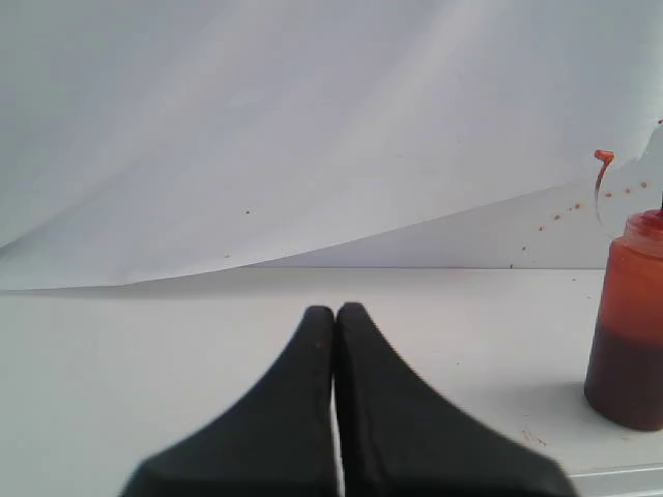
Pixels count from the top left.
- Is the bottle at <628, 321> nearer the camera than the spot at <242, 185>, or is it the reverse?
[a] the bottle at <628, 321>
[b] the spot at <242, 185>
- [a] the bottle at <628, 321>
- Please compare the spot at <572, 349> and the spot at <22, 270> and say which is nearer to the camera.
[a] the spot at <572, 349>
[b] the spot at <22, 270>
- [a] the spot at <572, 349>
- I want to know how far the spot at <488, 413> is from the camera.
[a] 940 mm
[b] 437 mm
- [b] 437 mm
